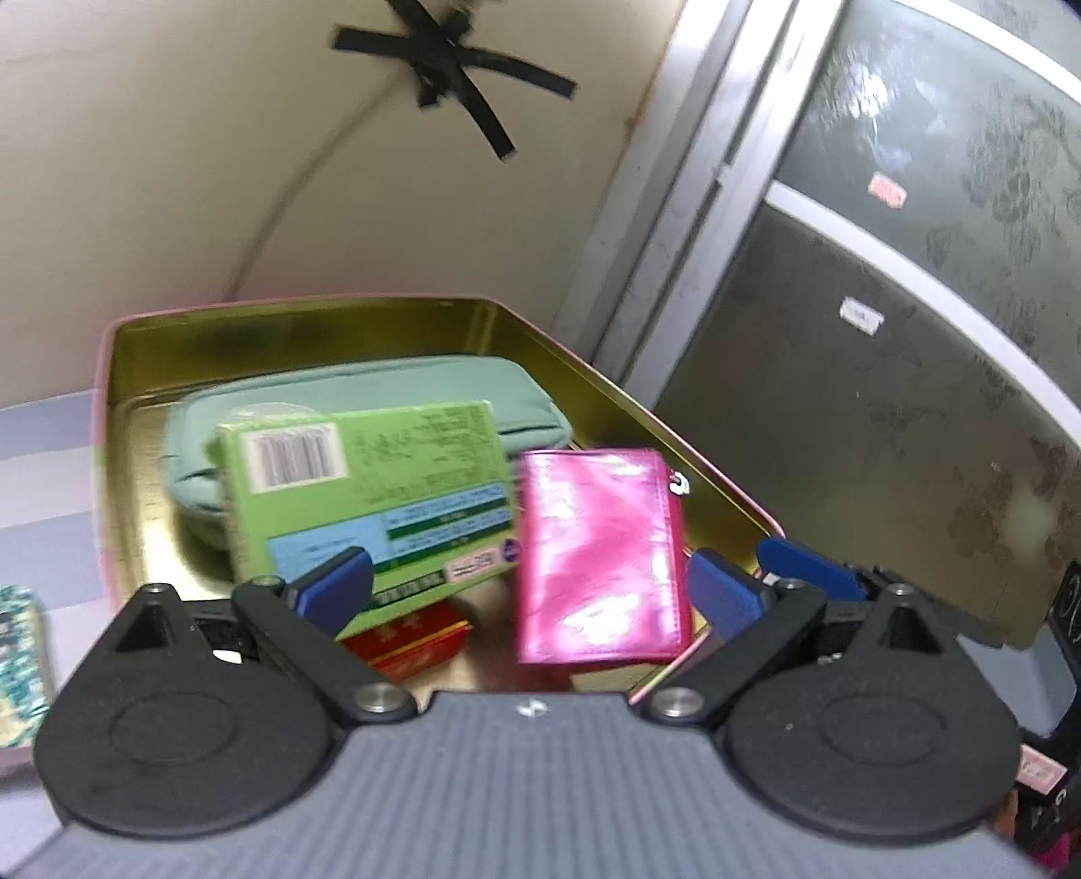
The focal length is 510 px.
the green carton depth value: 18.4 cm
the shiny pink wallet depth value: 20.1 cm
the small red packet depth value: 19.0 cm
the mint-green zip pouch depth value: 26.7 cm
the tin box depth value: 32.6 cm
